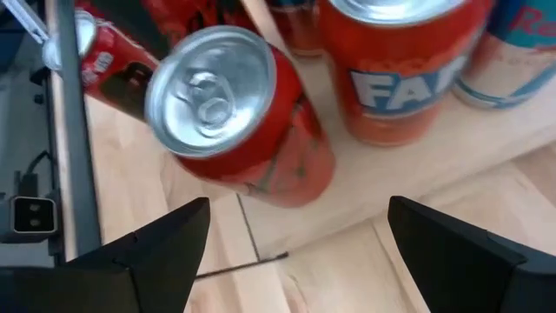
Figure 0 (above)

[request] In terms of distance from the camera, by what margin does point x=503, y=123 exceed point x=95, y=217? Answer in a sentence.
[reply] Along the optical axis, point x=503, y=123 is offset behind point x=95, y=217 by 3.3 inches.
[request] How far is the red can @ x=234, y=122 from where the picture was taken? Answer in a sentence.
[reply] The red can @ x=234, y=122 lies at roughly 3.8 inches from the camera.
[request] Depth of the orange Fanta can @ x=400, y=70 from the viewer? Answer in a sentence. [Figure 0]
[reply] From the look of it, the orange Fanta can @ x=400, y=70 is 4.1 inches from the camera.
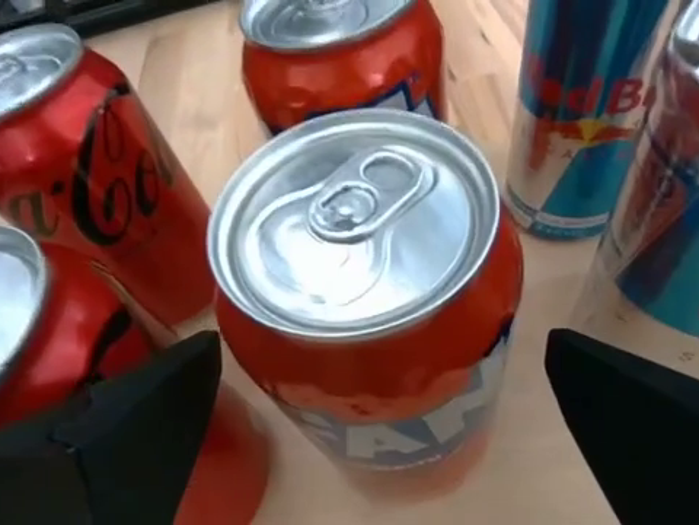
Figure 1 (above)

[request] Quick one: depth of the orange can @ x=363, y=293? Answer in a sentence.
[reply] The camera is separated from the orange can @ x=363, y=293 by 3.2 inches.
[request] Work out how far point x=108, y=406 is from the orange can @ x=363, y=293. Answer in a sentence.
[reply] From point x=108, y=406 to the orange can @ x=363, y=293 it is 1.7 inches.
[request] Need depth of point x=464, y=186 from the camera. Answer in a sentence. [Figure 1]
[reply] Seen from the camera, point x=464, y=186 lies at a depth of 3.5 inches.
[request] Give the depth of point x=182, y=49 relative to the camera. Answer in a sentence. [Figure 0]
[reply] Point x=182, y=49 appears at a camera distance of 4.3 inches.
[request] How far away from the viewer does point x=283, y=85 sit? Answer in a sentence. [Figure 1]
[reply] The camera sees point x=283, y=85 at a depth of 5.4 inches.
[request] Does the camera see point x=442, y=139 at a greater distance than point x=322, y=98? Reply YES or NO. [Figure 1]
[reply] NO
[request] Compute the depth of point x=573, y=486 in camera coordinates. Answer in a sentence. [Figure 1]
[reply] The camera sees point x=573, y=486 at a depth of 6.4 inches.
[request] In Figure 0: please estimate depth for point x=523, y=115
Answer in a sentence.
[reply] The camera's distance to point x=523, y=115 comes out to 7.0 inches.
